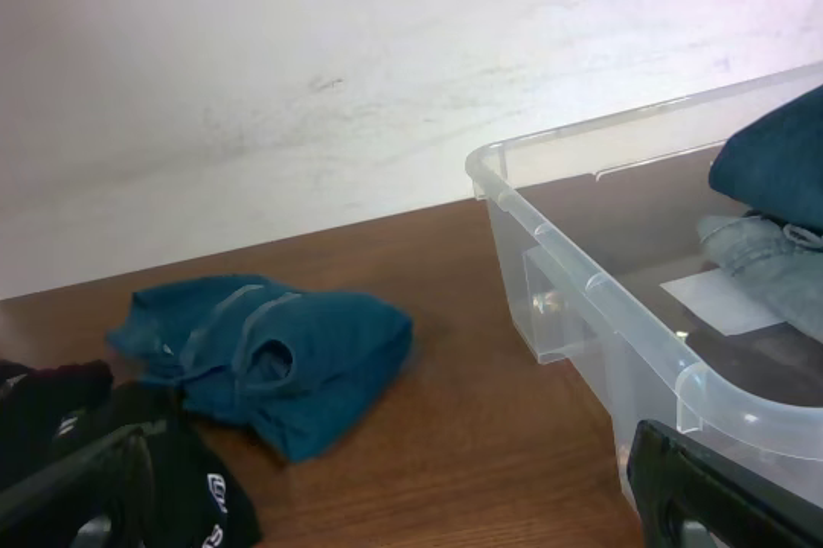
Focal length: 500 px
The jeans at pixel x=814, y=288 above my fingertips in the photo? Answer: yes
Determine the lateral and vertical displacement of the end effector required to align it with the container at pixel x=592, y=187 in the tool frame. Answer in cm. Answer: right: 14.6 centimeters, down: 3.1 centimeters
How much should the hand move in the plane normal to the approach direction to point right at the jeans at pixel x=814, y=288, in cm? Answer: right: 25.2 centimeters, down: 6.4 centimeters
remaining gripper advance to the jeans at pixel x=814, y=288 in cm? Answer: ~19.1 centimeters
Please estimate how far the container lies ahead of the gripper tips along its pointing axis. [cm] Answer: ~28.8 centimeters
